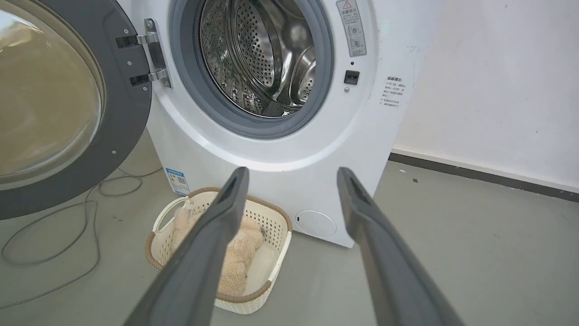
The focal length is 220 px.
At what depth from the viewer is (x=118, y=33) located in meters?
0.394

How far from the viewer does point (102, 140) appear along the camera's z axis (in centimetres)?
44.0

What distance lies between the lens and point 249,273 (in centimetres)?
54.3

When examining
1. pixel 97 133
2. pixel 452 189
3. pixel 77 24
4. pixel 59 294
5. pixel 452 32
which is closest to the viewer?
pixel 77 24

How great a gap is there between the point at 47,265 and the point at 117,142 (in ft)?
1.486

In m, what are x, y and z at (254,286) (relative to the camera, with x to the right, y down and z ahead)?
(-0.080, 0.299, 0.523)

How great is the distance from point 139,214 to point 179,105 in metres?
0.426

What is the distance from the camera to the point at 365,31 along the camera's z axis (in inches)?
12.97

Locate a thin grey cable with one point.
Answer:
(96,245)

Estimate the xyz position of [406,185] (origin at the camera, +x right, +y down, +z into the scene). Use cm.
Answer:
(46.8, 10.1, 86.8)

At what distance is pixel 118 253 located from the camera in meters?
0.611

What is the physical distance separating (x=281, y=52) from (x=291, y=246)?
627 millimetres

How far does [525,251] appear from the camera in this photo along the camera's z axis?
642 mm

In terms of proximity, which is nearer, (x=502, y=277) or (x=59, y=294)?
(x=59, y=294)

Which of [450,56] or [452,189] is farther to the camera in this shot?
[452,189]

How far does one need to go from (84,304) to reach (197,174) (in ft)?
1.330

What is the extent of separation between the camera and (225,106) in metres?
0.550

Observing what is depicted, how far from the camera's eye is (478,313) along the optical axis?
1.677ft
